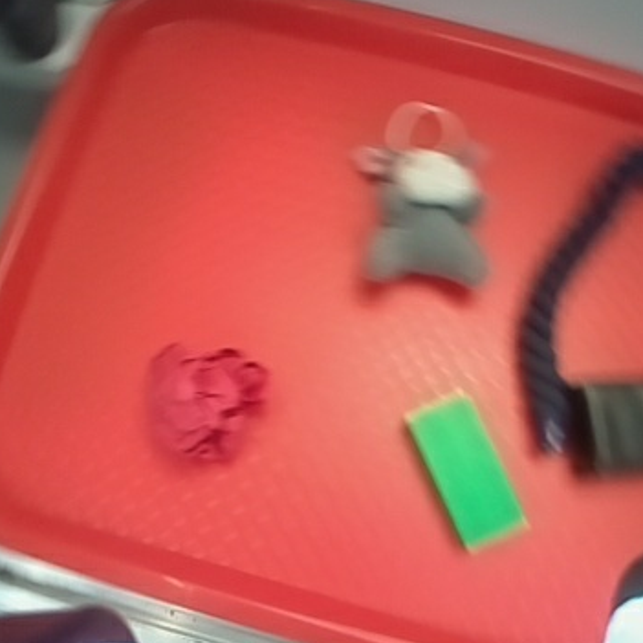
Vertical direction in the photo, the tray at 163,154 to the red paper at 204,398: down.
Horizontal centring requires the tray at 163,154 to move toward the right.
